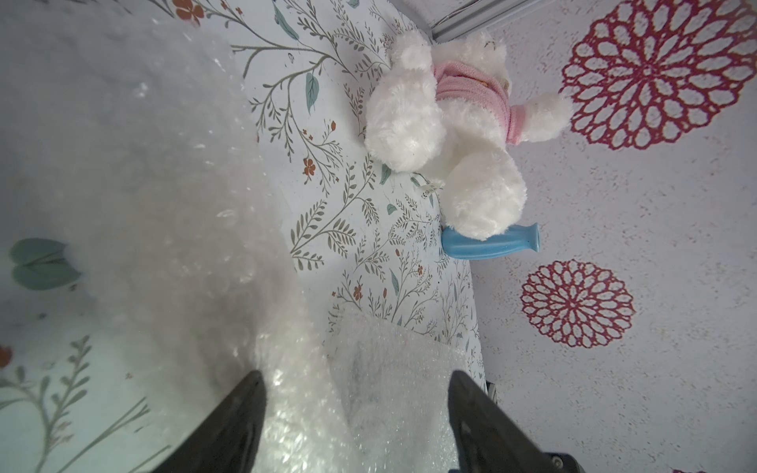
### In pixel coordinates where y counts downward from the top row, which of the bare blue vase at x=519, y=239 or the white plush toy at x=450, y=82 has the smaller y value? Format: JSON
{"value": "the white plush toy"}

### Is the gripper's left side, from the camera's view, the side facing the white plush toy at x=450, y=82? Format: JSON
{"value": "no"}

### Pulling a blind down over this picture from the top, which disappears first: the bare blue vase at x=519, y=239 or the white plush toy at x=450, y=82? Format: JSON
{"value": "the white plush toy"}

